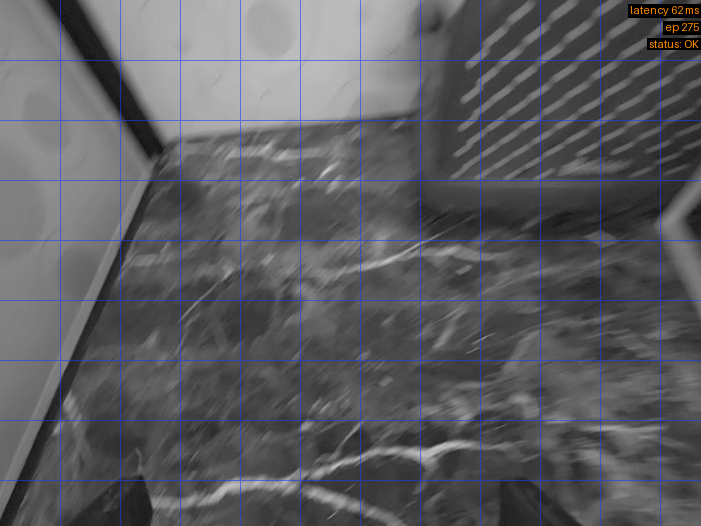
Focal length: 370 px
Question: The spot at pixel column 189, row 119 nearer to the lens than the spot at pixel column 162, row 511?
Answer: No

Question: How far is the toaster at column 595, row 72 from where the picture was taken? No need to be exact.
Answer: 27 centimeters

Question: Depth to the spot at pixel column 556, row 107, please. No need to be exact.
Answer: 28 centimeters

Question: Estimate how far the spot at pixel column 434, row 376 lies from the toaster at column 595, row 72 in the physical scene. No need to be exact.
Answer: 22 centimeters

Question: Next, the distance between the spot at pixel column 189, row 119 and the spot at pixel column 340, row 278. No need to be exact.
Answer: 35 centimeters

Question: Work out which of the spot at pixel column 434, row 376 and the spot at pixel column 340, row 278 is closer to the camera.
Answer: The spot at pixel column 434, row 376

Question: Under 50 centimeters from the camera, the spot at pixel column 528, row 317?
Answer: Yes

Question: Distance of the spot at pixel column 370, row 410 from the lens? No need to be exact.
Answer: 28 centimeters

